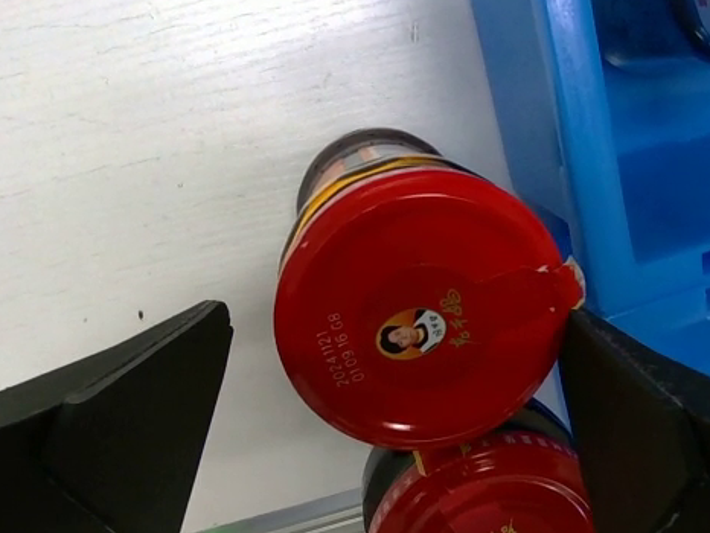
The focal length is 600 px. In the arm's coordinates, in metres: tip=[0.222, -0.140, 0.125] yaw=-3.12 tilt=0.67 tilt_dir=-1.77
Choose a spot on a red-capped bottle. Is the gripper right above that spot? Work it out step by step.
Red-capped bottle: at (419, 326)
Spot straight below the gripper: (389, 318)
Offset right in the picture ≈ 0.004 m
Offset up in the picture ≈ 0.005 m
Picture right, in the arm's axes = (cos(yaw), sin(yaw)) = (cos(-3.12), sin(-3.12)) = (-1.000, -0.022)
Picture up, in the arm's axes = (-sin(yaw), cos(yaw)) = (0.022, -1.000)
Move = offset right × picture right + offset up × picture up = 0.004 × (-1.000, -0.022) + 0.005 × (0.022, -1.000) = (-0.004, -0.005) m
Target = tip + move = (0.222, -0.140) + (-0.004, -0.005) = (0.218, -0.145) m
Distance to move = √((-0.004)² + (-0.005)²) = 0.006 m
Lined up (within 0.02 m)? 0.006 < 0.02, so yes
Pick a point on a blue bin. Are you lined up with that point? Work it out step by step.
Blue bin: at (521, 64)
Spot straight below the gripper: (389, 318)
Offset right in the picture ≈ 0.047 m
Offset up in the picture ≈ 0.064 m
Picture right, in the arm's axes = (cos(yaw), sin(yaw)) = (cos(-3.12), sin(-3.12)) = (-1.000, -0.022)
Picture up, in the arm's axes = (-sin(yaw), cos(yaw)) = (0.022, -1.000)
Move = offset right × picture right + offset up × picture up = 0.047 × (-1.000, -0.022) + 0.064 × (0.022, -1.000) = (-0.046, -0.065) m
Target = tip + move = (0.222, -0.140) + (-0.046, -0.065) = (0.176, -0.205) m
Distance to move = √((-0.046)² + (-0.065)²) = 0.080 m
Lined up (within 0.02 m)? 0.080 ≥ 0.02, so no
